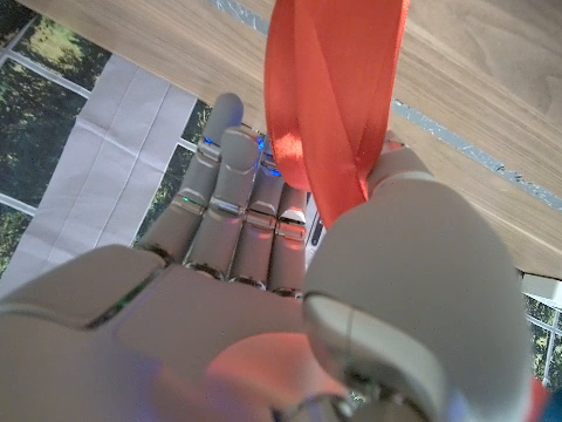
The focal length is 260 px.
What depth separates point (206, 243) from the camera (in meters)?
0.102

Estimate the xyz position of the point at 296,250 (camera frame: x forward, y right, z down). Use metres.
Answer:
(0.117, 0.007, 0.016)

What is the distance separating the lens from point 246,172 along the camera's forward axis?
11.7 cm

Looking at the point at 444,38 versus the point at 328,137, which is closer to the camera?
the point at 328,137

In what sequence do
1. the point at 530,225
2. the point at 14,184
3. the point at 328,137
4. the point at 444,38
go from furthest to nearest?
the point at 14,184 > the point at 530,225 > the point at 444,38 > the point at 328,137

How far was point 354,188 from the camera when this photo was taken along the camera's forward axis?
8.9 cm

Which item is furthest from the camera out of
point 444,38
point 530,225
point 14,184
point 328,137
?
point 14,184

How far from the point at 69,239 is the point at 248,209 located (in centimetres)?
46.7

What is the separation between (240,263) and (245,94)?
0.335 m

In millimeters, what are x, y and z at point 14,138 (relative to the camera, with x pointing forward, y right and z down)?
(427, -423, -105)

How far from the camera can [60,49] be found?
44.6 cm

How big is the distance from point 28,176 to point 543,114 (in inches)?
25.77

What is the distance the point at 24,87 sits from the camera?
1.413 ft

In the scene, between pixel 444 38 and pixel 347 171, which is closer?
pixel 347 171

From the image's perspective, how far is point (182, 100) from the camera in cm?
48.4

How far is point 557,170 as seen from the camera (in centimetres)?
25.0

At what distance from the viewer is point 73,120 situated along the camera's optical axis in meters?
0.445

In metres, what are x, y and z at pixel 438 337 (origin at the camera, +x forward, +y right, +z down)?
(0.046, 0.028, 0.021)

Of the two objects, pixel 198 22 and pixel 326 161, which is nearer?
pixel 326 161

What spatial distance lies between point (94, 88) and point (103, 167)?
0.123 m

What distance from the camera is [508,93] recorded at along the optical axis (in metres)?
0.198

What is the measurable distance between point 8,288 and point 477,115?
26.19 inches

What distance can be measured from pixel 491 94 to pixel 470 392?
24.0 cm
